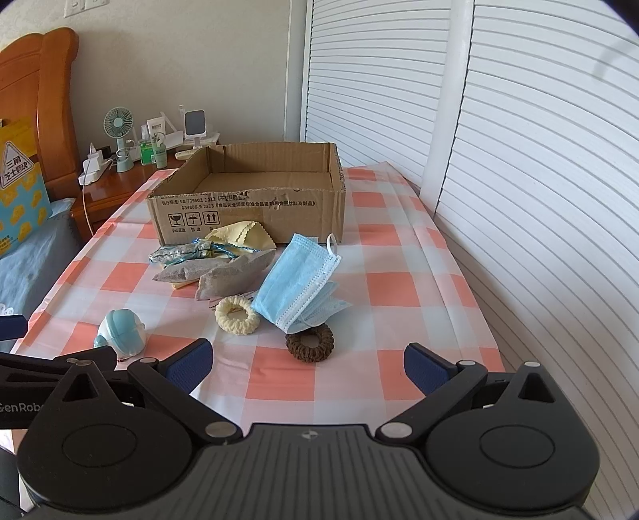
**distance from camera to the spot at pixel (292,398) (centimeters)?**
22 cm

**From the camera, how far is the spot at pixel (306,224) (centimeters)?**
36 cm

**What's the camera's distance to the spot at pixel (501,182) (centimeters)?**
37 cm

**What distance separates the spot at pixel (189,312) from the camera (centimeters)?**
29 cm

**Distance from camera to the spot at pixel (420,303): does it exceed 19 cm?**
Yes

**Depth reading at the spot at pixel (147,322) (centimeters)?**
28 cm

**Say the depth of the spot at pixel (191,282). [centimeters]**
32 cm

